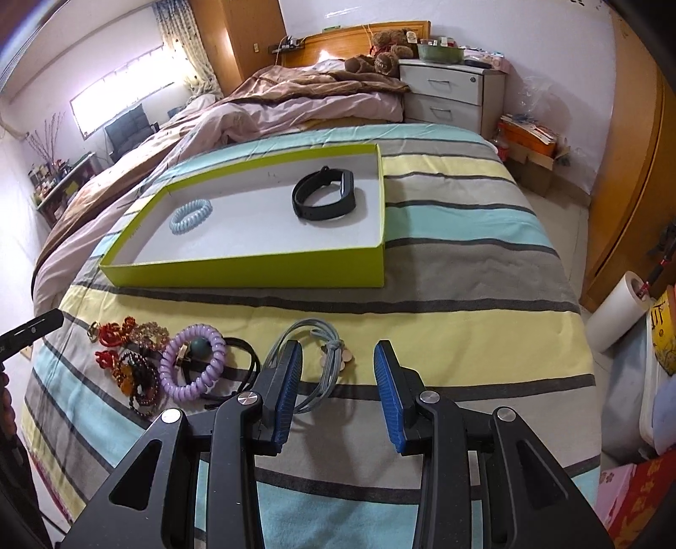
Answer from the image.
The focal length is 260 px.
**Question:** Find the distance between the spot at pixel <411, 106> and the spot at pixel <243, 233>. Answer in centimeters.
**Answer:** 116.1cm.

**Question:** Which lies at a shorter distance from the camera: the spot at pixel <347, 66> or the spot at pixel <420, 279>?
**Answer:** The spot at pixel <420, 279>.

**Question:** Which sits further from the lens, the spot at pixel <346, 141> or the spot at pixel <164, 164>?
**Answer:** The spot at pixel <164, 164>.

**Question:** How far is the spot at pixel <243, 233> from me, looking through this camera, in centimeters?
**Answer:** 21.4cm.

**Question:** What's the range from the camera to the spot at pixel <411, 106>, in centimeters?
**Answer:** 96.4cm.

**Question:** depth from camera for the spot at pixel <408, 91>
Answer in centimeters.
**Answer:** 90.3cm.

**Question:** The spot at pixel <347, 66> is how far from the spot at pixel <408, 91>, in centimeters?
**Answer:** 37.1cm.

